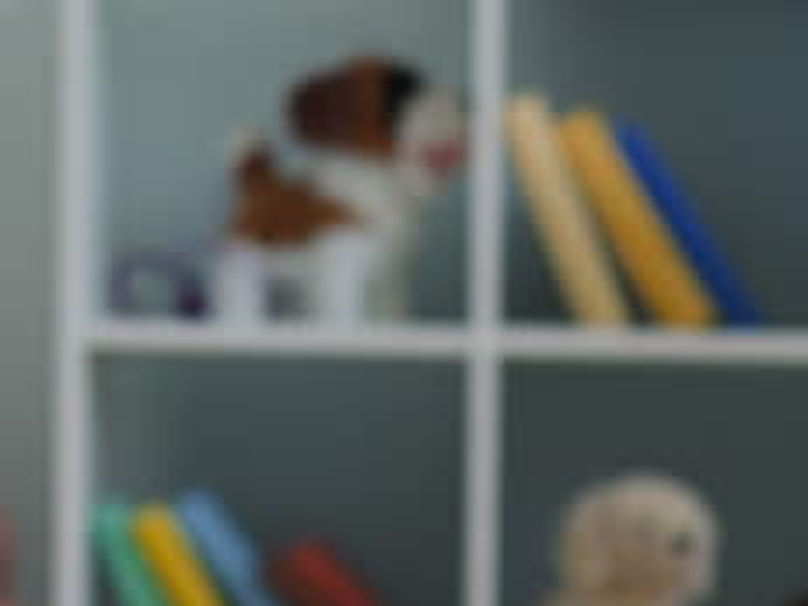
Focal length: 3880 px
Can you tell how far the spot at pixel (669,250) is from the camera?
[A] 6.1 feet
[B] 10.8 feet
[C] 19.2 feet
B
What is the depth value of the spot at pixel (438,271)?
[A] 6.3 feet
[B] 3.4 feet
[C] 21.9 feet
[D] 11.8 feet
D
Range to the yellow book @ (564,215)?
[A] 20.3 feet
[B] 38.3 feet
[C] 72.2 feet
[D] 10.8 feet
D
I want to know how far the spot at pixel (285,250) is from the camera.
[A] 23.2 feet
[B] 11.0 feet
B
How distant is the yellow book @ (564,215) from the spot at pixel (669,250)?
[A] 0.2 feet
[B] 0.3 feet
B
